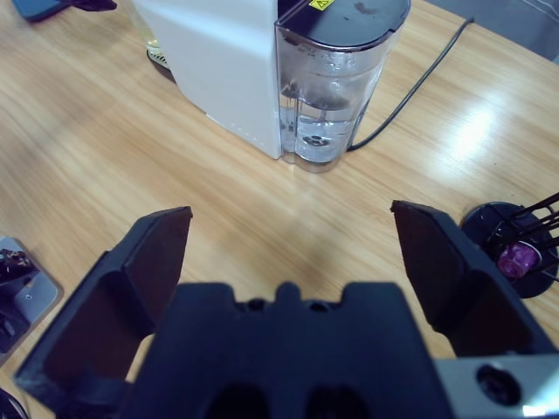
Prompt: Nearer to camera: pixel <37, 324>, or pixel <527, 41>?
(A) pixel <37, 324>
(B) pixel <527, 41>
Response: A

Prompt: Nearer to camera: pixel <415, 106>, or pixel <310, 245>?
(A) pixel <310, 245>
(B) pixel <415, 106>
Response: A

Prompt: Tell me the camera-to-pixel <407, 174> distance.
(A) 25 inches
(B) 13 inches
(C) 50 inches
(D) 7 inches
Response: B

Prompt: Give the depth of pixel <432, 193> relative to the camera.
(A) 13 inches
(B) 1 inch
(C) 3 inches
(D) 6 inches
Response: A

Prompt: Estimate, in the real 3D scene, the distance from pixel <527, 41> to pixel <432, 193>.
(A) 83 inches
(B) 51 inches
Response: A

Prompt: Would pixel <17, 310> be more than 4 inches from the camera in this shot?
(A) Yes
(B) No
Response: A

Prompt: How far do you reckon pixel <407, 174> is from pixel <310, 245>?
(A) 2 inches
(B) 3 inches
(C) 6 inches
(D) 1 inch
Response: C

